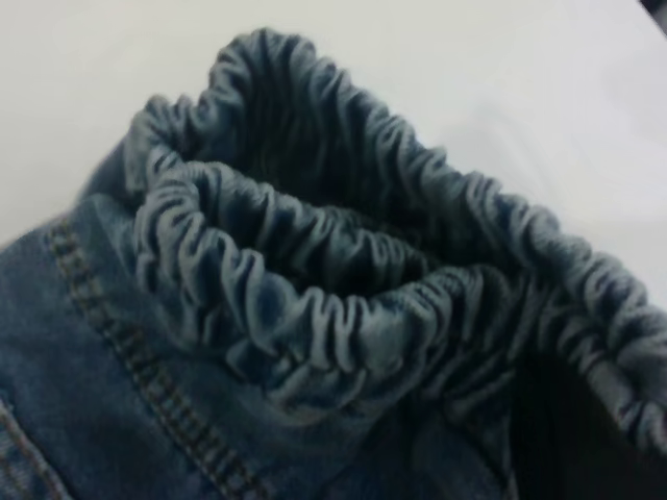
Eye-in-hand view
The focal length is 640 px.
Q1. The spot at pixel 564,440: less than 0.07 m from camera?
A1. no

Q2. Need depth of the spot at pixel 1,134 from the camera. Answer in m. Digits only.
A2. 0.238

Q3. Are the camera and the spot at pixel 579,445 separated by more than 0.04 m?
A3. yes

